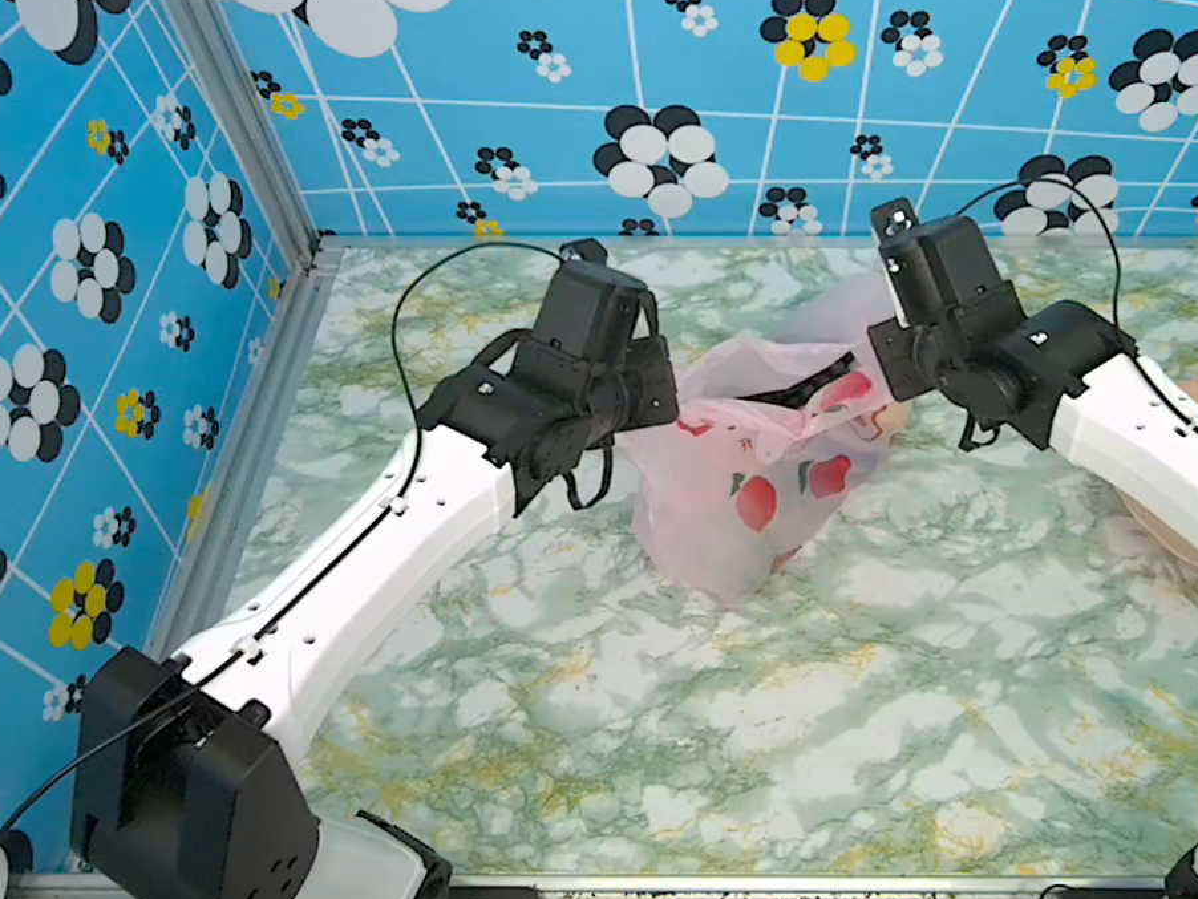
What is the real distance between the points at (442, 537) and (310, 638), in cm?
8.3
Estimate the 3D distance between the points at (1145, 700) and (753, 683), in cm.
34.8
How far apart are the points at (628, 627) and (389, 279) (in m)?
0.54
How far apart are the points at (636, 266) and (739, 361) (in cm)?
34.9
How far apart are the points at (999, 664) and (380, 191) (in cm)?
89.0
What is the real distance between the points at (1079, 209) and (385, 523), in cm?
100.7
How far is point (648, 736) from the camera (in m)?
0.85
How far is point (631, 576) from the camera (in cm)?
94.7
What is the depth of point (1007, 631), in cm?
91.3
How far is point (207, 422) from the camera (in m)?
1.06
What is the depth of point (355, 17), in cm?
102.5
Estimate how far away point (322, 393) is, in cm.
108.8
